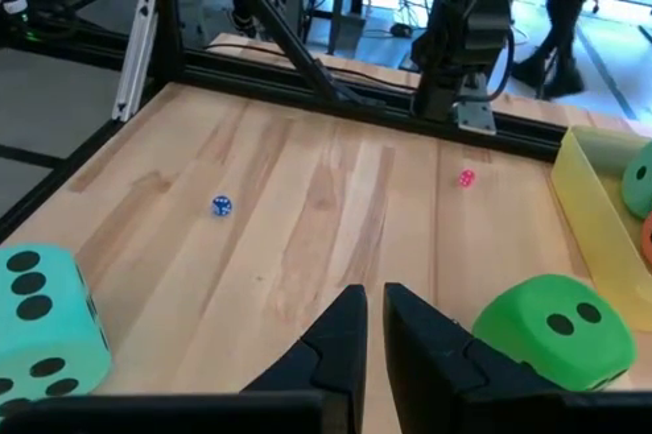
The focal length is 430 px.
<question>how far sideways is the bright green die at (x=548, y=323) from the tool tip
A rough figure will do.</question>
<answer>Right: 12cm</answer>
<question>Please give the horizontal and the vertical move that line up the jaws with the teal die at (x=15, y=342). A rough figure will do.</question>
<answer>Left: 18cm, down: 8cm</answer>
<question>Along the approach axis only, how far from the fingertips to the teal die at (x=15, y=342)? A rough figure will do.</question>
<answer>9cm</answer>
